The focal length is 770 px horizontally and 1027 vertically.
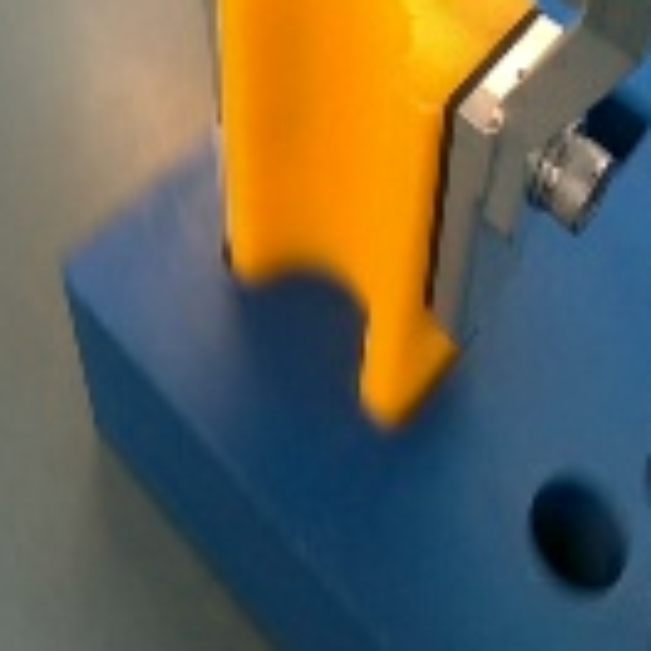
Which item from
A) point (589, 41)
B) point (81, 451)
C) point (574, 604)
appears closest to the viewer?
point (589, 41)

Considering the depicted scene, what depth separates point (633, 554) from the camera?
0.138 metres

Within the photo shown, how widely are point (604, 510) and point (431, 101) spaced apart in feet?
0.232

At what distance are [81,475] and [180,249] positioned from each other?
0.185 feet

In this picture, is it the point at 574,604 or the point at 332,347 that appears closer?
the point at 574,604

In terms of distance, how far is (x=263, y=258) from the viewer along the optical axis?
0.160m

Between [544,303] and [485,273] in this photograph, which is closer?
[485,273]

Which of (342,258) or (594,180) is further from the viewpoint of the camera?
(342,258)

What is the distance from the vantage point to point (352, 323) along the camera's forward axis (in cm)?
15.8

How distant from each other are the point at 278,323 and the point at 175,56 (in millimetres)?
136

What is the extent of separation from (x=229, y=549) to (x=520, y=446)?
63mm

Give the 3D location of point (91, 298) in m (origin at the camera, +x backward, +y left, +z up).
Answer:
(-0.157, 0.048, 0.004)

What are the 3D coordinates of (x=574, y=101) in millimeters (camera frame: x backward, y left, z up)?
(-105, -34, 23)

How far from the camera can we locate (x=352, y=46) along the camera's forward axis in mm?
132

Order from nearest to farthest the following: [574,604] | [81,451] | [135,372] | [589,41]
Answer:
1. [589,41]
2. [574,604]
3. [135,372]
4. [81,451]

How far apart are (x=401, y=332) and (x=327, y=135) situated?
0.104 feet

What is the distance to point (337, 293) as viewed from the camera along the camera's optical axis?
0.528 feet

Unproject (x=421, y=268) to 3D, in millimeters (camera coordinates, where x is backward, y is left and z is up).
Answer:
(-127, -16, 7)

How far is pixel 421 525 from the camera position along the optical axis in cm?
13.9

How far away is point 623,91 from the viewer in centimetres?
19.7

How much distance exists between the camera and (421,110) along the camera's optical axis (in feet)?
0.365

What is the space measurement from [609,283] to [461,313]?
0.057 metres

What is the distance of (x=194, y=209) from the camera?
0.562 ft
